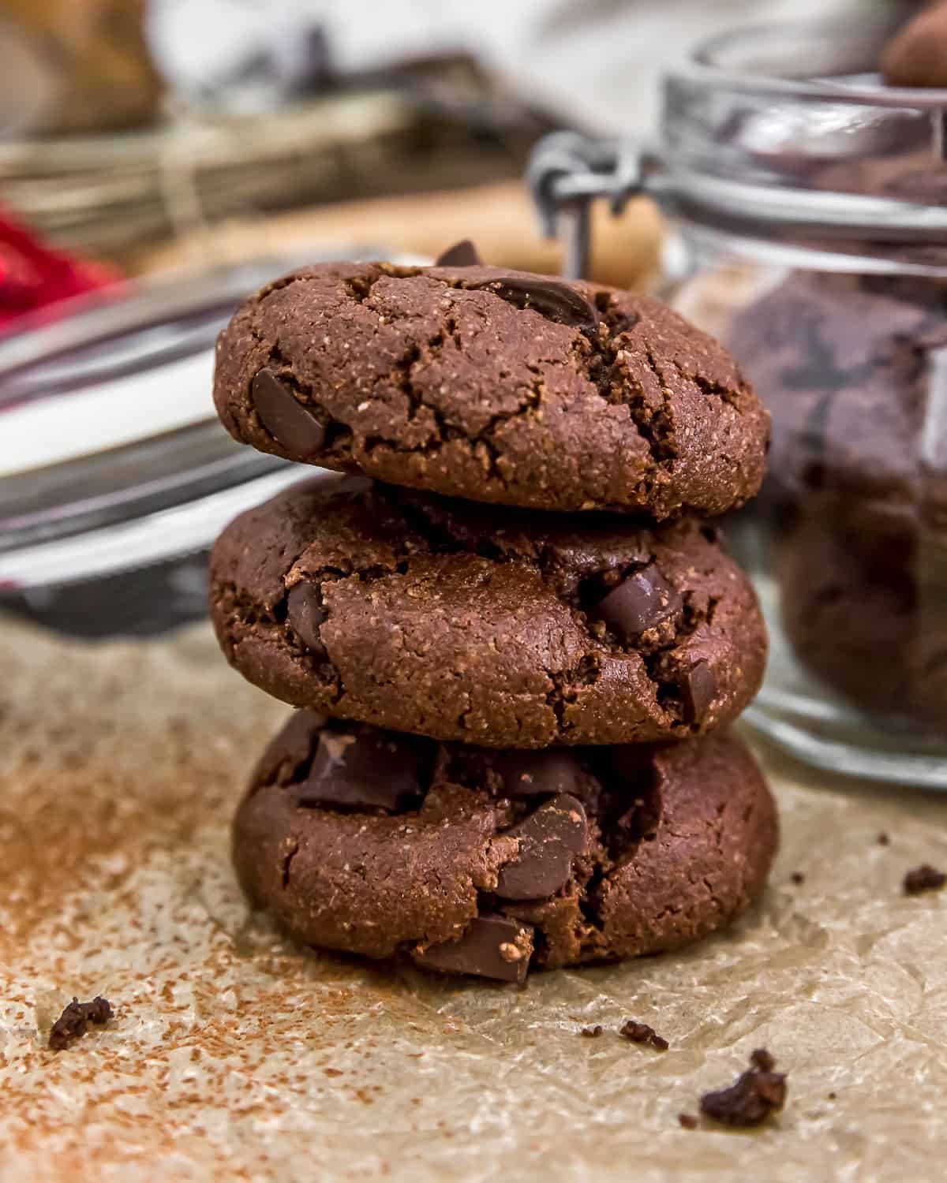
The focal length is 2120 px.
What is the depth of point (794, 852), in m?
0.28
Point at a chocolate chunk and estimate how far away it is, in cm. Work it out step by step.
Location: (484, 950)
Edge pixels: (414, 958), (532, 944)
Apparent span = sqrt((532 - 414)^2 + (958 - 944)^2) = 119 px
True span ≈ 1.4 cm
Distance = focal length * true span / apparent span = 2120 * 1.4 / 119 = 24.9 cm
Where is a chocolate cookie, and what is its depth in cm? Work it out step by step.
Location: (485, 619)
Edge pixels: (211, 586), (765, 652)
Apparent span = sqrt((765 - 211)^2 + (652 - 586)^2) = 558 px
True span ≈ 6.4 cm
Distance = focal length * true span / apparent span = 2120 * 6.4 / 558 = 24.3 cm
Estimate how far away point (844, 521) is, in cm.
29.0
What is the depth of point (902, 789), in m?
0.30
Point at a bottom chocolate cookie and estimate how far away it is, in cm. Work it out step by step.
Location: (499, 848)
Edge pixels: (233, 844), (773, 853)
Apparent span = sqrt((773 - 233)^2 + (853 - 844)^2) = 540 px
True span ≈ 6.4 cm
Distance = focal length * true span / apparent span = 2120 * 6.4 / 540 = 25.1 cm
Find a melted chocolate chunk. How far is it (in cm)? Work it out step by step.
Location: (362, 771)
Edge pixels: (303, 781), (418, 766)
Apparent span = sqrt((418 - 303)^2 + (781 - 766)^2) = 116 px
True span ≈ 1.4 cm
Distance = focal length * true span / apparent span = 2120 * 1.4 / 116 = 25.6 cm
